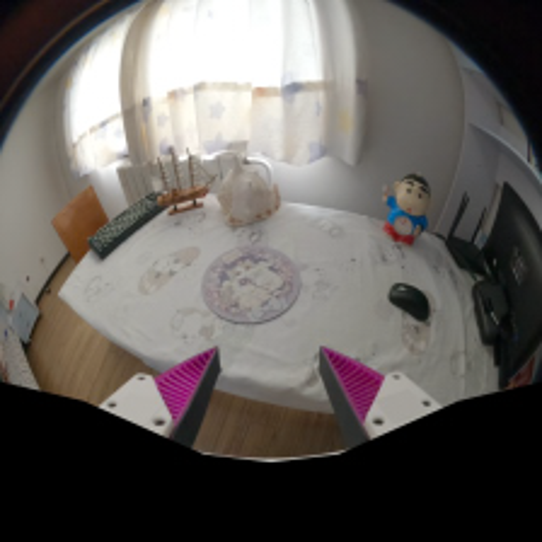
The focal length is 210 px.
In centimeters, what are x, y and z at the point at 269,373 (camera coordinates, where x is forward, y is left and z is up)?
(34.0, 0.3, -18.1)

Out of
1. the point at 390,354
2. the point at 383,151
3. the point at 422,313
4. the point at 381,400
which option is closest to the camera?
the point at 381,400

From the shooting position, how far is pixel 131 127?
0.634m

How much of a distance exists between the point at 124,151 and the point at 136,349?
51.48 inches

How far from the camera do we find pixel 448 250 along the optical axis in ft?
1.838

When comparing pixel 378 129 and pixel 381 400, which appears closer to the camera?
pixel 381 400

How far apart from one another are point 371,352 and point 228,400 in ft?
3.005

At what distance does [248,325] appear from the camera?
405 millimetres

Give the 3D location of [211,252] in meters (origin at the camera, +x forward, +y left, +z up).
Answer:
(0.540, 0.156, 0.046)

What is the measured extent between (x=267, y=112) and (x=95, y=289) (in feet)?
2.663

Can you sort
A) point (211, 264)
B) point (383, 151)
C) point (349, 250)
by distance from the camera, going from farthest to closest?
point (383, 151) > point (349, 250) > point (211, 264)

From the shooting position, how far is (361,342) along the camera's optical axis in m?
0.376

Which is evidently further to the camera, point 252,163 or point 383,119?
point 252,163

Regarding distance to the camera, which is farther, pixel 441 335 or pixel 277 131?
pixel 277 131

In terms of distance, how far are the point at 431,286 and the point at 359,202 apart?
542mm

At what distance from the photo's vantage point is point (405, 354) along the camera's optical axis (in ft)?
1.136

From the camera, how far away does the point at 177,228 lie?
2.021 ft

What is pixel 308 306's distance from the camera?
437 mm

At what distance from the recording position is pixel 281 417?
907 mm

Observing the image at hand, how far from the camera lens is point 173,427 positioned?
60 millimetres

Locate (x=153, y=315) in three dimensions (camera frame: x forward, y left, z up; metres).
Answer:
(0.408, 0.260, -0.101)

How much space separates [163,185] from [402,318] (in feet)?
2.536

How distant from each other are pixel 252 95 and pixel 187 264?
634 millimetres
